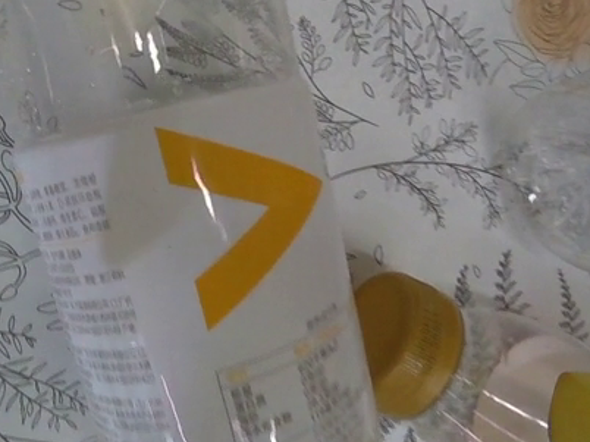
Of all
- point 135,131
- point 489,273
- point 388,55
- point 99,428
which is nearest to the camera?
point 135,131

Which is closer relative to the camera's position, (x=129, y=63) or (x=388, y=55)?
(x=129, y=63)

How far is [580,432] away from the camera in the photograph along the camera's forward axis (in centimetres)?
8.9

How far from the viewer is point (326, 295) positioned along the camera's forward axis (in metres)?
0.117

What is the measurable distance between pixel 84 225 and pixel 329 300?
0.166 feet

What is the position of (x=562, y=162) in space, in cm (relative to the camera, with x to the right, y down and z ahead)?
(9.4, -2.1, 20.6)

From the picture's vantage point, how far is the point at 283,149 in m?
0.109

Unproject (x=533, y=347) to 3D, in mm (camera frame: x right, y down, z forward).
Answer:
(69, 37, 173)

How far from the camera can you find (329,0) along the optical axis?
6.84 inches

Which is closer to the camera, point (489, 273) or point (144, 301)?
point (144, 301)

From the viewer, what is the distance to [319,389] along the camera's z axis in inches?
4.58

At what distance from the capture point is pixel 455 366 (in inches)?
6.26

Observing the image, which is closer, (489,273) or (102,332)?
(102,332)

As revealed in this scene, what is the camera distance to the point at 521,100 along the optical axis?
0.691ft

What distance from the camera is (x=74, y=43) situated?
0.146 m

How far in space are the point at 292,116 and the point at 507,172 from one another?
0.127 meters

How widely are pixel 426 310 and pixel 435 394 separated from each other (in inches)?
0.88

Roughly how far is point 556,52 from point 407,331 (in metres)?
0.126

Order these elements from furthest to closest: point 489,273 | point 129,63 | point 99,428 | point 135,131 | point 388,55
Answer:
point 489,273 → point 388,55 → point 129,63 → point 99,428 → point 135,131

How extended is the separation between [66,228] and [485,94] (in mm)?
155

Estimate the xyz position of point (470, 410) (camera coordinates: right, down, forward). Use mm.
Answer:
(48, 52, 163)

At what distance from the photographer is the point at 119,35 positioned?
0.495 ft
